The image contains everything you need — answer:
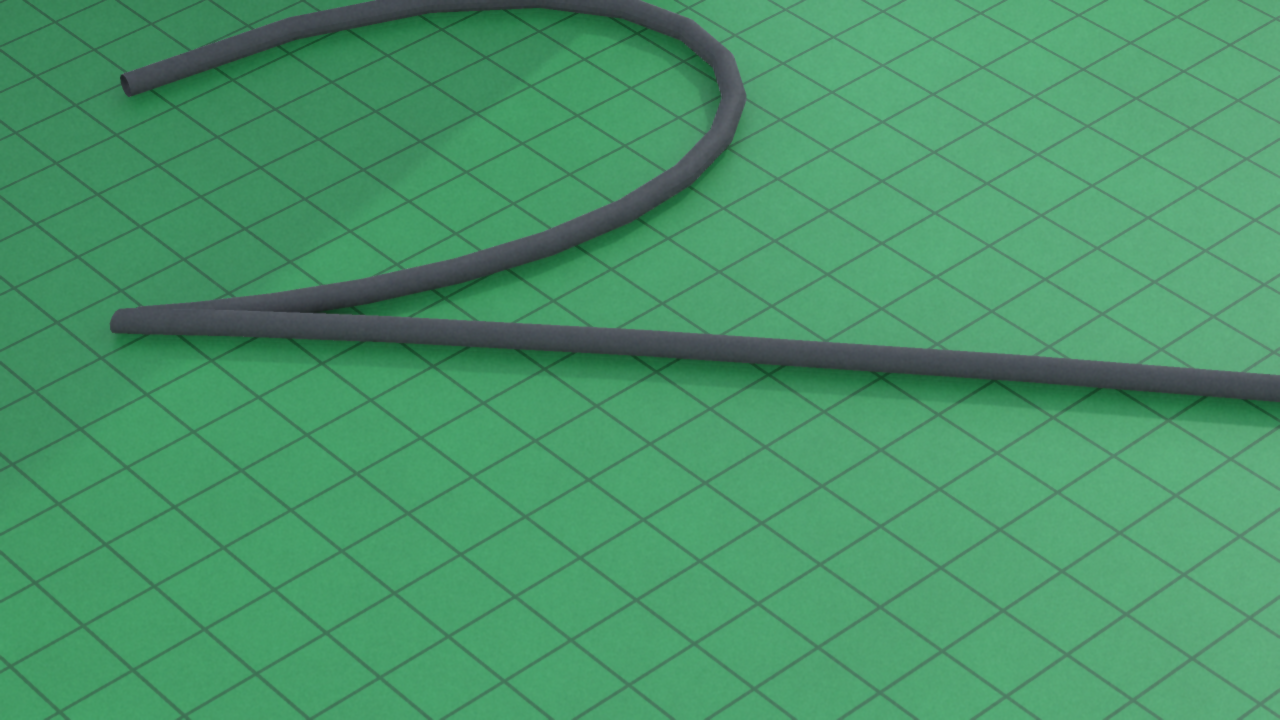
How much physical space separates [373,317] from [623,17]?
101mm

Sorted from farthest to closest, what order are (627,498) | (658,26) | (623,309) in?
1. (658,26)
2. (623,309)
3. (627,498)

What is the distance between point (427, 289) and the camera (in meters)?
0.551

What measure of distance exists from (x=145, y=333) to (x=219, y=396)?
0.066 feet

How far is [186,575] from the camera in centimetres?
49.9

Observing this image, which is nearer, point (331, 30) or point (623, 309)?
point (623, 309)

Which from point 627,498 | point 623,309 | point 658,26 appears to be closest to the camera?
point 627,498

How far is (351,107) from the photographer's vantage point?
0.595 m

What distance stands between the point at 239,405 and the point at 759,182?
10.2 centimetres

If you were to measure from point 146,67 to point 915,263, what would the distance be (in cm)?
14.4

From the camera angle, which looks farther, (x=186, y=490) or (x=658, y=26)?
(x=658, y=26)

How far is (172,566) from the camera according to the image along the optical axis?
1.644 ft

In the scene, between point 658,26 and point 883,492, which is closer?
point 883,492

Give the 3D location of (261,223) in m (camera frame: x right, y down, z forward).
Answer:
(-0.064, -0.023, 0.568)

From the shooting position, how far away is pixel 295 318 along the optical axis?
21.30 inches

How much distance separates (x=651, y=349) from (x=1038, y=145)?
0.293 ft

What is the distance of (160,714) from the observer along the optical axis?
1.564 feet

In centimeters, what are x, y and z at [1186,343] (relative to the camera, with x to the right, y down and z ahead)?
(8.7, -0.3, 53.9)

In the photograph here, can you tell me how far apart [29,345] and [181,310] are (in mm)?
25

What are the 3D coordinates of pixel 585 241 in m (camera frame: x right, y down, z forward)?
(-0.009, -0.020, 0.562)

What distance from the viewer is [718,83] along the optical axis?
595mm

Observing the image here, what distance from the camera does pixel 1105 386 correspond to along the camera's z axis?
0.529 meters

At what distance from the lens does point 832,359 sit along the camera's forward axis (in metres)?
0.533
